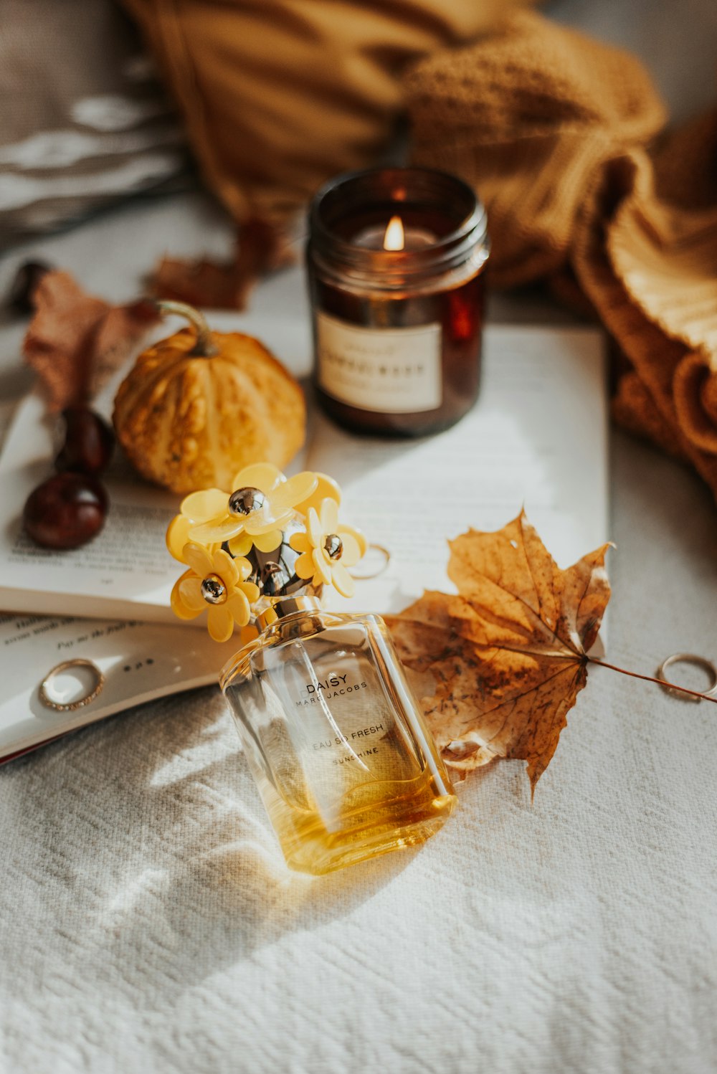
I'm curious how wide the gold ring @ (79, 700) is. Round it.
2 centimeters
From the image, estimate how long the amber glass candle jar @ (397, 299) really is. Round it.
11 centimeters
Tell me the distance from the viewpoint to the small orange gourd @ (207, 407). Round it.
51 centimeters
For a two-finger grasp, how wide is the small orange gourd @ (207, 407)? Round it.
7 centimeters
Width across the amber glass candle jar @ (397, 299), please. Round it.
7 centimeters
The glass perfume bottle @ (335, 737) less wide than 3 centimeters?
no
